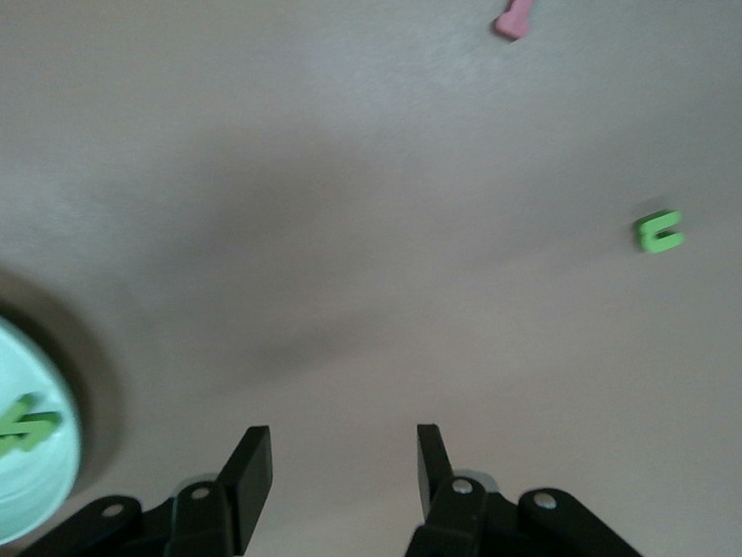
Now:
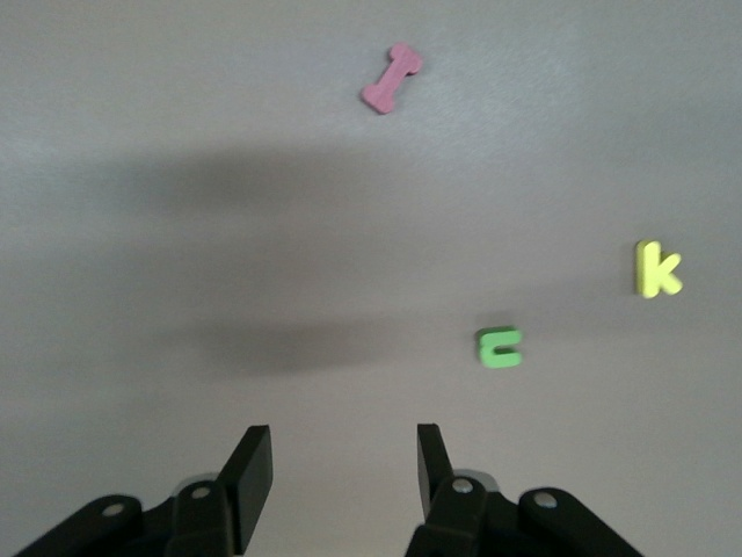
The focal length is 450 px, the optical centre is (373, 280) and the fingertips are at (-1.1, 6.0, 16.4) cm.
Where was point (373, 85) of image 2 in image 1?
[506, 12]
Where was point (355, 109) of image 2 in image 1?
[489, 43]
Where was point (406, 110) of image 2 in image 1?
[537, 30]
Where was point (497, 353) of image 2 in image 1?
[658, 238]
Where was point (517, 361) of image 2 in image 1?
[679, 241]
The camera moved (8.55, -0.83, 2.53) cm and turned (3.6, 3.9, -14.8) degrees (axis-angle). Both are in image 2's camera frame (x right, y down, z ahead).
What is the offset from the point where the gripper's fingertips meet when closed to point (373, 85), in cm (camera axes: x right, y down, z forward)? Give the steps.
Match in image 1: (506, 12)
Lens distortion: small
With the camera's turn undone = (506, 12) rotated by (-3.6, -3.9, 14.8) degrees = (527, 90)
Disparity in x = 527 - 373 = 154 px
Pixels from centre = 527 - 373 = 154 px
Depth = (focal length * move right - pixels from centre * move ahead) / disparity = (450 * 8.55 - 154 * 2.53) / 154 = (3847.5 - 389.62) / 154 = 3457.88 / 154 = 22.5 cm
Right of the camera = (x - centre x) * depth / focal length = (373 - 373) * 22.5 / 450 = 0.0 cm
Down from the camera = (y - centre y) * depth / focal length = (85 - 280) * 22.5 / 450 = -9.8 cm
From the fingertips = (right, down, depth) - fingertips = (0.0, -9.8, 22.5) - (-1.1, 6.0, 16.4) = (1.1, -15.8, 6.1) cm
Between the fingers? no
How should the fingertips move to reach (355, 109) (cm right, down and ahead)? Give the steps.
Match in image 1: (489, 43)
Lens distortion: small
With the camera's turn undone = (489, 43) rotated by (-3.6, -3.9, 14.8) degrees = (505, 113)
Disparity in x = 505 - 355 = 150 px
Pixels from centre = 505 - 373 = 132 px
Depth = (focal length * move right - pixels from centre * move ahead) / disparity = (450 * 8.55 - 132 * 2.53) / 150 = (3847.5 - 333.96) / 150 = 3513.54 / 150 = 23.4 cm
Right of the camera = (x - centre x) * depth / focal length = (355 - 373) * 23.4 / 450 = -0.9 cm
Down from the camera = (y - centre y) * depth / focal length = (109 - 280) * 23.4 / 450 = -8.9 cm
From the fingertips = (right, down, depth) - fingertips = (-0.9, -8.9, 23.4) - (-1.1, 6.0, 16.4) = (0.2, -14.9, 7.0) cm
Between the fingers? no
